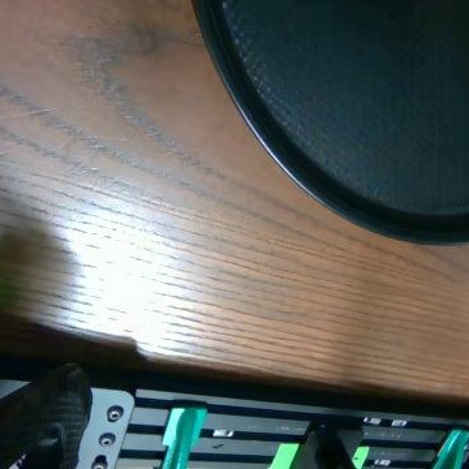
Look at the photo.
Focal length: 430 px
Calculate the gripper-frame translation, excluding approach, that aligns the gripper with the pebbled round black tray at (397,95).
Right 0.066 m, then up 0.035 m
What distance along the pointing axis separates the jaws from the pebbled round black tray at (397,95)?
0.195 m
